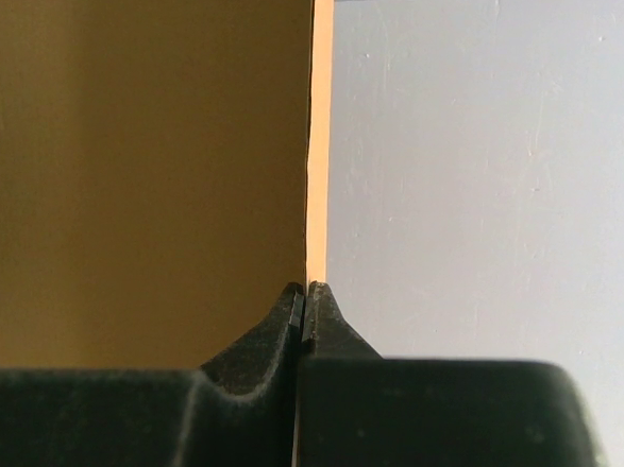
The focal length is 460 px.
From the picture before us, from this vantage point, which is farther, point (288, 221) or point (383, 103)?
point (383, 103)

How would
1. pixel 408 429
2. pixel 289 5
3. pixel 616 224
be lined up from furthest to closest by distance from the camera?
pixel 616 224 → pixel 289 5 → pixel 408 429

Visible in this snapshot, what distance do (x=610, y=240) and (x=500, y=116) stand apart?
18.4cm

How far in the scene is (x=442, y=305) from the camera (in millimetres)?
565

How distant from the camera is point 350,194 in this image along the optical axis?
577 mm

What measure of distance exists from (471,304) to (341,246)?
17.5 centimetres

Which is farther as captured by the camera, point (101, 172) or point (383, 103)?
point (383, 103)

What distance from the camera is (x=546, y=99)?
19.17 inches

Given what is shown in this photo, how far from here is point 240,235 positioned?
0.634 ft

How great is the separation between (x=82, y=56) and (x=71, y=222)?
0.072m

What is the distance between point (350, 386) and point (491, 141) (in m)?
0.534

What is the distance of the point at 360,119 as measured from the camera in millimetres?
556

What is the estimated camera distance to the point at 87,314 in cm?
21.7

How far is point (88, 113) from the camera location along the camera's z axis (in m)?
0.202

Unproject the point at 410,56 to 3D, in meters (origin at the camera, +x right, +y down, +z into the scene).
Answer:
(0.114, -0.203, 0.525)

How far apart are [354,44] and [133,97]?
1.328ft

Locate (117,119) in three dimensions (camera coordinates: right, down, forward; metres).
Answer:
(-0.083, -0.049, 0.200)

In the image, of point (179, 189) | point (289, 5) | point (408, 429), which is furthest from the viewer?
point (179, 189)

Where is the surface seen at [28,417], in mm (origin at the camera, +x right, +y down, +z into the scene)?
(-19, 12, 31)

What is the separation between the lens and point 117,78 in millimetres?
197

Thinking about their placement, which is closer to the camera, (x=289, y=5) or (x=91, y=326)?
(x=289, y=5)

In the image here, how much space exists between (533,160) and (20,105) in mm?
477

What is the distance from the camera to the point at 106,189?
0.675 feet
